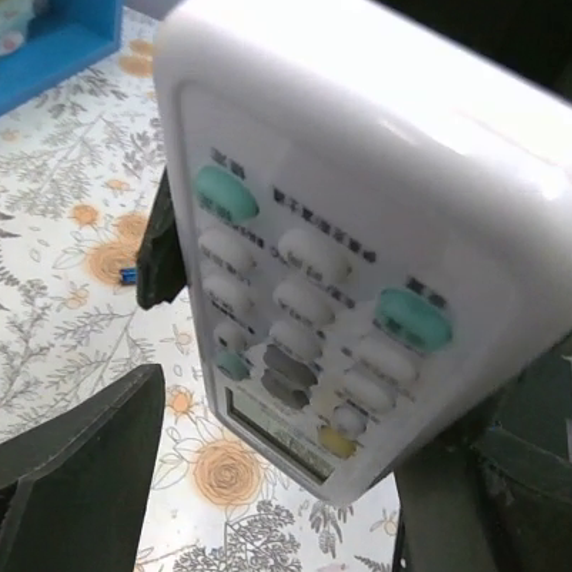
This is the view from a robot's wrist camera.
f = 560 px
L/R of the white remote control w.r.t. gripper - Right
